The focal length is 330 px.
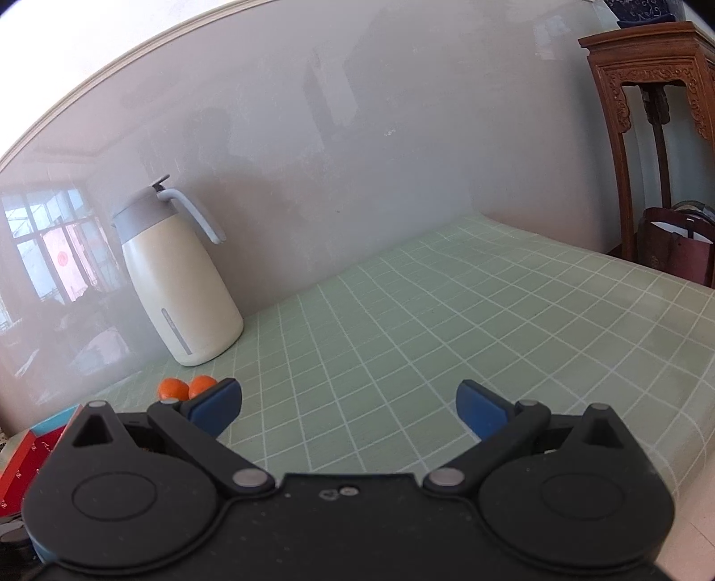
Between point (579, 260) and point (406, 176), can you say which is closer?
point (579, 260)

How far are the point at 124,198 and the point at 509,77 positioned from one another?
0.786m

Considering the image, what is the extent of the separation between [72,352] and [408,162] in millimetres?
765

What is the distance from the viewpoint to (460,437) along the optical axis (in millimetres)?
200

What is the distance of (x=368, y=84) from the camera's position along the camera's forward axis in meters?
0.487

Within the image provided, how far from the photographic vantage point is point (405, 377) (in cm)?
27.8

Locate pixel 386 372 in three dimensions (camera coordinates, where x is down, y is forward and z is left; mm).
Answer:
(62, 294, -32)

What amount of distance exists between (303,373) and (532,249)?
0.327 m

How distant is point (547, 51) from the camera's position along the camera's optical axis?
0.519 m

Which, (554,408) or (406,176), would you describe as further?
(406,176)

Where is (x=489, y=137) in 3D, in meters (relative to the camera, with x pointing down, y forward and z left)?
(-0.330, 0.562, -0.276)

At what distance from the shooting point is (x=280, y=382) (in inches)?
13.51

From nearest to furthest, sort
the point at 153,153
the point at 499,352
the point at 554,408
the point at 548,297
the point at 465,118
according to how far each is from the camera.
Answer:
1. the point at 554,408
2. the point at 499,352
3. the point at 548,297
4. the point at 153,153
5. the point at 465,118

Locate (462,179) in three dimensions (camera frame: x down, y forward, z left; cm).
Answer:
(-23.7, 57.7, -21.2)

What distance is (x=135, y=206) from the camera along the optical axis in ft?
1.209

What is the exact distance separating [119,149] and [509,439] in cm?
63.5

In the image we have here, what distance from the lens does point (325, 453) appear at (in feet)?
0.764

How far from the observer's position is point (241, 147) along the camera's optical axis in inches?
18.86

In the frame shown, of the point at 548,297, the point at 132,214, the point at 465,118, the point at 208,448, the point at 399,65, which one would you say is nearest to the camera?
the point at 208,448

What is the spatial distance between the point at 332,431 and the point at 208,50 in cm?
59.8

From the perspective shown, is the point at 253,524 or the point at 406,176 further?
the point at 406,176

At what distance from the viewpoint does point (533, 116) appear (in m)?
0.565

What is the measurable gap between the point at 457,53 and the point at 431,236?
38.6 cm
